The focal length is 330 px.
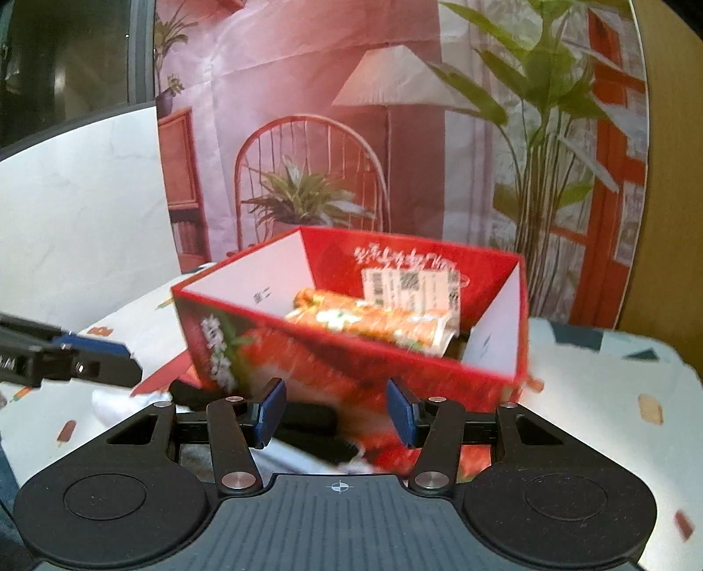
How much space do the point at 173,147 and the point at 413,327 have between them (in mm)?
902

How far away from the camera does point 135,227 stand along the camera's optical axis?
3.438 ft

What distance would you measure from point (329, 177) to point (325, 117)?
5.12 inches

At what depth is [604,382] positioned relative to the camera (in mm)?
300

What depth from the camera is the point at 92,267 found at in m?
1.010

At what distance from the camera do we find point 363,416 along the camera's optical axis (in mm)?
224

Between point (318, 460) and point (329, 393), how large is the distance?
0.049 meters

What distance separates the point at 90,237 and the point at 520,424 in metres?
1.360

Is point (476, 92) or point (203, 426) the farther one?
point (476, 92)

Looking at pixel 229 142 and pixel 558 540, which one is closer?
pixel 558 540

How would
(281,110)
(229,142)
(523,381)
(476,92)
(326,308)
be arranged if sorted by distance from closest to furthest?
(523,381)
(326,308)
(476,92)
(281,110)
(229,142)

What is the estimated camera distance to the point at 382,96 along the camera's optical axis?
52.0cm

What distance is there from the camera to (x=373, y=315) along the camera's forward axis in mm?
323

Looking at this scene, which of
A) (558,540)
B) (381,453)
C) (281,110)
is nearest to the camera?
(558,540)

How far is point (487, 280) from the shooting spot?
1.160ft

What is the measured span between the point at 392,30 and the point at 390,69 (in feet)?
0.282

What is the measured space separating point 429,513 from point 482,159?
58.9 cm

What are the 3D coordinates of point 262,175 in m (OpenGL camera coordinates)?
(-0.177, 0.313, -0.725)

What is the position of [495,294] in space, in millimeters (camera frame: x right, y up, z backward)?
(187, 15, -355)

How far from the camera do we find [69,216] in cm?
89.0

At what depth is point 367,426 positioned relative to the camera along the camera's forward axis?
22.7 cm

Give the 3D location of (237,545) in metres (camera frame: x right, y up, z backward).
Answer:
(-0.016, -0.038, -0.040)

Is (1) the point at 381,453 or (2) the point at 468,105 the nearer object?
(1) the point at 381,453
